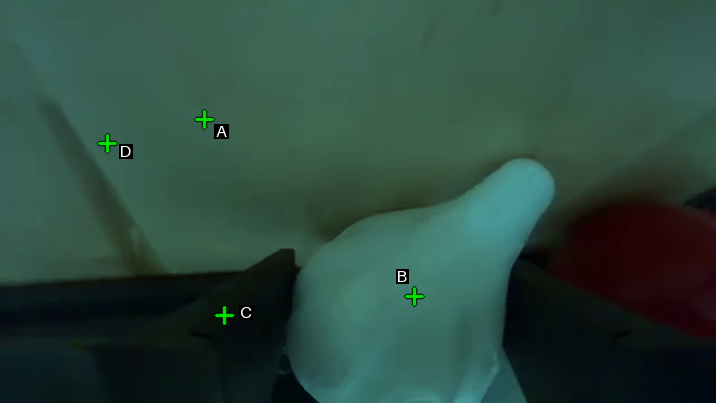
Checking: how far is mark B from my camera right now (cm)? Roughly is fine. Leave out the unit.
8

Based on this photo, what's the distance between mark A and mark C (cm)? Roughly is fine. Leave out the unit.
4

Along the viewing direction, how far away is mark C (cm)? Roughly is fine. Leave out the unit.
7

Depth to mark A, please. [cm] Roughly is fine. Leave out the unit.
7

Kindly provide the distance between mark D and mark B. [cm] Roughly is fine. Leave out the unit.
7

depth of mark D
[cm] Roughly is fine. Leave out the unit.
7

